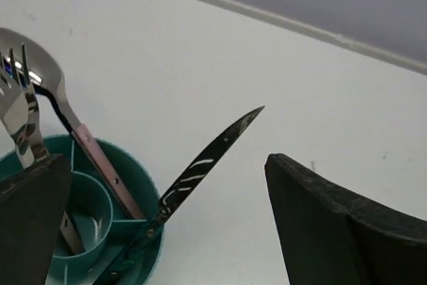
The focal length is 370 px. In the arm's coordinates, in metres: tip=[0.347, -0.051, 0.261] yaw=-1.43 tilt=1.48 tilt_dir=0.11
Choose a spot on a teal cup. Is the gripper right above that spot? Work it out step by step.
Teal cup: at (146, 260)
Where the gripper would land: (118, 255)
Offset right in the image ~ 0.024 m
Offset up in the image ~ 0.001 m
Image right, in the arm's axes = (cos(yaw), sin(yaw)) = (cos(-1.43), sin(-1.43)) = (0.140, -0.990)
Image up, in the arm's axes = (-sin(yaw), cos(yaw)) = (0.990, 0.140)
Move = offset right * image right + offset up * image up = 0.024 * (0.140, -0.990) + 0.001 * (0.990, 0.140) = (0.004, -0.024) m
New position = tip + move = (0.347, -0.051) + (0.004, -0.024) = (0.351, -0.075) m
Distance to move = sqrt(0.004**2 + (-0.024)**2) = 0.024 m
Lined up (within 0.02 m)? 0.024 >= 0.02, so no
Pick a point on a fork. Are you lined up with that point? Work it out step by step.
Fork: at (10, 101)
Where the gripper would land: (118, 255)
Offset right in the image ~ -0.083 m
Offset up in the image ~ 0.064 m
Image right, in the arm's axes = (cos(yaw), sin(yaw)) = (cos(-1.43), sin(-1.43)) = (0.140, -0.990)
Image up, in the arm's axes = (-sin(yaw), cos(yaw)) = (0.990, 0.140)
Move = offset right * image right + offset up * image up = -0.083 * (0.140, -0.990) + 0.064 * (0.990, 0.140) = (0.052, 0.091) m
New position = tip + move = (0.347, -0.051) + (0.052, 0.091) = (0.399, 0.040) m
Distance to move = sqrt(0.052**2 + 0.091**2) = 0.105 m
Lined up (within 0.02 m)? 0.105 >= 0.02, so no
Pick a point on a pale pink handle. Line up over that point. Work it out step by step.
Pale pink handle: at (99, 157)
Where the gripper would land: (118, 255)
Offset right in the image ~ -0.024 m
Offset up in the image ~ 0.075 m
Image right, in the arm's axes = (cos(yaw), sin(yaw)) = (cos(-1.43), sin(-1.43)) = (0.140, -0.990)
Image up, in the arm's axes = (-sin(yaw), cos(yaw)) = (0.990, 0.140)
Move = offset right * image right + offset up * image up = -0.024 * (0.140, -0.990) + 0.075 * (0.990, 0.140) = (0.071, 0.034) m
New position = tip + move = (0.347, -0.051) + (0.071, 0.034) = (0.418, -0.017) m
Distance to move = sqrt(0.071**2 + 0.034**2) = 0.079 m
Lined up already (within 0.02 m)? 0.079 >= 0.02, so no
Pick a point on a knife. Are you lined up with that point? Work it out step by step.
Knife: at (211, 157)
Where the gripper would land: (118, 255)
Offset right in the image ~ 0.056 m
Offset up in the image ~ 0.058 m
Image right, in the arm's axes = (cos(yaw), sin(yaw)) = (cos(-1.43), sin(-1.43)) = (0.140, -0.990)
Image up, in the arm's axes = (-sin(yaw), cos(yaw)) = (0.990, 0.140)
Move = offset right * image right + offset up * image up = 0.056 * (0.140, -0.990) + 0.058 * (0.990, 0.140) = (0.065, -0.047) m
New position = tip + move = (0.347, -0.051) + (0.065, -0.047) = (0.412, -0.098) m
Distance to move = sqrt(0.065**2 + (-0.047)**2) = 0.080 m
Lined up (within 0.02 m)? 0.080 >= 0.02, so no
